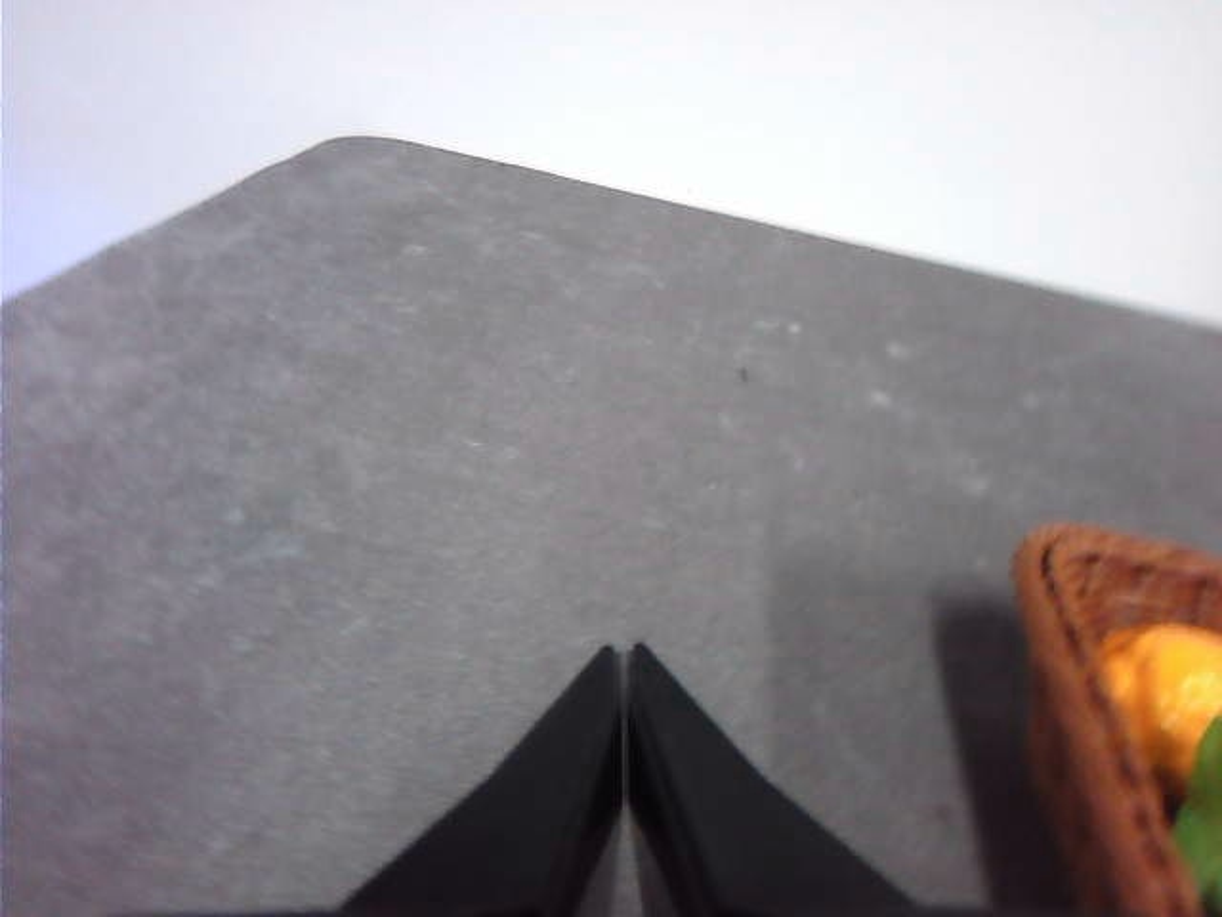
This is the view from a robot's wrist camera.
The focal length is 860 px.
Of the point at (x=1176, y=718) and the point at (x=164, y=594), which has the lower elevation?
It's the point at (x=164, y=594).
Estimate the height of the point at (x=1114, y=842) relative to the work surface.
Its height is 61 mm.
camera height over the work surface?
It's 215 mm up.
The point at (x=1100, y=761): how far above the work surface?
It's 64 mm up.
